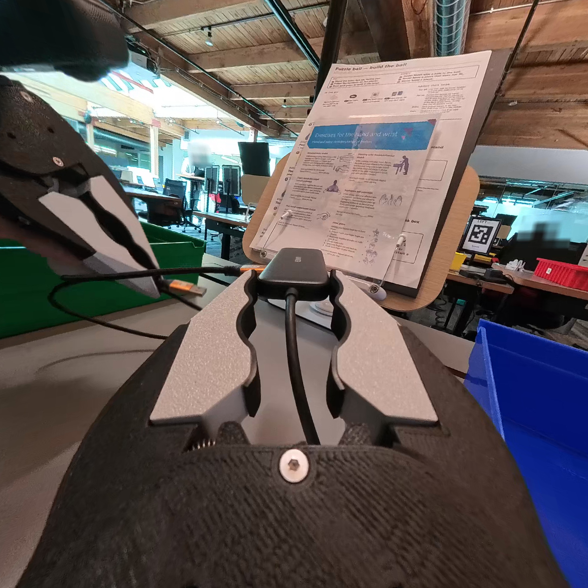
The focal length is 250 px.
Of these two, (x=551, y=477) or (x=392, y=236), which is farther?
(x=392, y=236)

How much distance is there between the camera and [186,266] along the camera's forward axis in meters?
0.434

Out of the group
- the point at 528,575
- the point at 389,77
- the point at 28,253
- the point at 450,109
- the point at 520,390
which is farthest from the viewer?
the point at 389,77

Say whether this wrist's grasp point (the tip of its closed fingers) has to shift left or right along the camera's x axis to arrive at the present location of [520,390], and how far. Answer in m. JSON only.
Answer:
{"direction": "right", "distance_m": 0.256}

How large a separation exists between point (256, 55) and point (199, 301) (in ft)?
19.335

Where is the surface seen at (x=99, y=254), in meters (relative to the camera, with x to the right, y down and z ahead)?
(-0.138, -0.028, 0.175)

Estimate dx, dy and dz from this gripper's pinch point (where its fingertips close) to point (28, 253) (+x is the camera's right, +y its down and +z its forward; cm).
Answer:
(-27.3, -2.7, 10.1)

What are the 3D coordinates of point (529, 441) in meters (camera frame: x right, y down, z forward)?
(0.249, 0.156, 0.261)

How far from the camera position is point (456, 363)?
39.5cm

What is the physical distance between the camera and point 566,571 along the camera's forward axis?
15.8 cm

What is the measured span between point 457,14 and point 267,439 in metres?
3.476

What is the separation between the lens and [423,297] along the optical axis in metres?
0.326

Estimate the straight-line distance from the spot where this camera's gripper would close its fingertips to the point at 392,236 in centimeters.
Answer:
26.3

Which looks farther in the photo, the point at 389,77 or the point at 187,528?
the point at 389,77

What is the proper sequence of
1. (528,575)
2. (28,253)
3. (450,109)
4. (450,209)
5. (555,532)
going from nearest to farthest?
(528,575)
(555,532)
(28,253)
(450,209)
(450,109)

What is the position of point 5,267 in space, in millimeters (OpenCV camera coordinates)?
(-286, -26, 244)

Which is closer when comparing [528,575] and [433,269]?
[528,575]

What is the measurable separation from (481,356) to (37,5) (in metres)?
0.360

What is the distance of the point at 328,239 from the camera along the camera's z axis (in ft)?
1.298

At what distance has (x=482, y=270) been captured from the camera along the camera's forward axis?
1680 millimetres

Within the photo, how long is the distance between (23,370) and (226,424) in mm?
300

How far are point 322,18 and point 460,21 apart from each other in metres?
2.189

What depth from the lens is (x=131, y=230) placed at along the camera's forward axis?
0.208 metres

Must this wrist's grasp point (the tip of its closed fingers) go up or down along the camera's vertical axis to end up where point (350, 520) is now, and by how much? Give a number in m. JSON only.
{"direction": "down", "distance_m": 0.054}

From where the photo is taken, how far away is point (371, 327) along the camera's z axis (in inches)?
3.57

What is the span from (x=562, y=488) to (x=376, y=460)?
0.303 m

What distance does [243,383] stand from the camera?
0.230ft
